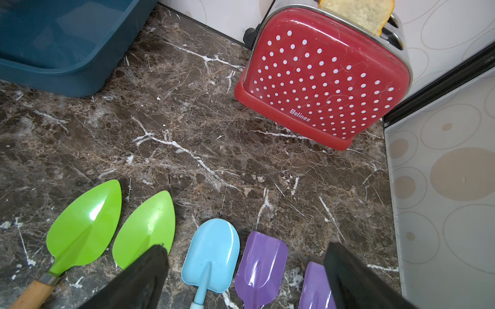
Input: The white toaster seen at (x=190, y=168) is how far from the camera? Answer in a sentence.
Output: I don't see any white toaster in this image.
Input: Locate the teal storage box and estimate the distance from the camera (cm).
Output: (x=54, y=77), 23.6cm
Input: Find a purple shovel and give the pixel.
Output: (x=260, y=260)
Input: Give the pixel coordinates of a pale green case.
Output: The camera can't see the pale green case from here.
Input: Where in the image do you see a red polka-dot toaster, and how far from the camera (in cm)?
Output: (x=321, y=85), 28.1cm
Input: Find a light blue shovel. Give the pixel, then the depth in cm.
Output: (x=213, y=248), 25.5cm
